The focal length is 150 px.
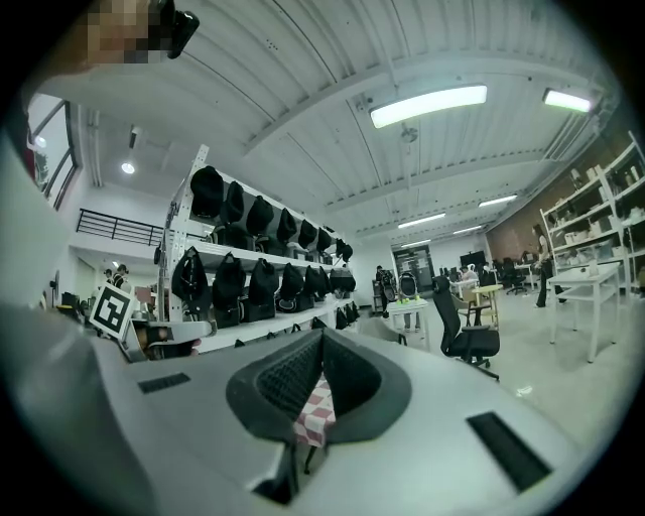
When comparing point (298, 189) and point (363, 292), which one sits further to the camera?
point (363, 292)

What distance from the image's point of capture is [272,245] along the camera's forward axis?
1141mm

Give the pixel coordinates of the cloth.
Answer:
(316, 413)

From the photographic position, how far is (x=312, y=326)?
3.621 feet

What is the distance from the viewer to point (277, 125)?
1.192 meters

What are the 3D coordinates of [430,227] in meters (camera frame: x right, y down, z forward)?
(3.583, -0.943, 4.314)

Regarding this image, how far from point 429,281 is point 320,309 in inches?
186.19

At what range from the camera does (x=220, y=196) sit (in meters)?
0.604

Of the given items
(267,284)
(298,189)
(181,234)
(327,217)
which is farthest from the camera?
(327,217)

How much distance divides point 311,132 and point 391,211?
2871mm

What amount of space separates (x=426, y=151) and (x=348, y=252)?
1.935 m

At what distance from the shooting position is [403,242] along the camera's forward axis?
15.432ft

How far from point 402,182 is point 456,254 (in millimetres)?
3639

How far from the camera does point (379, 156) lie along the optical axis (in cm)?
187.4

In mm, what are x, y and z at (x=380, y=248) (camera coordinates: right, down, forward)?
(1958, -253, 4844)

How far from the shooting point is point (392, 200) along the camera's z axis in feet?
10.097

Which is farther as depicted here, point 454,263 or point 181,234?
point 454,263

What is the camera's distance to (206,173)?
555 mm
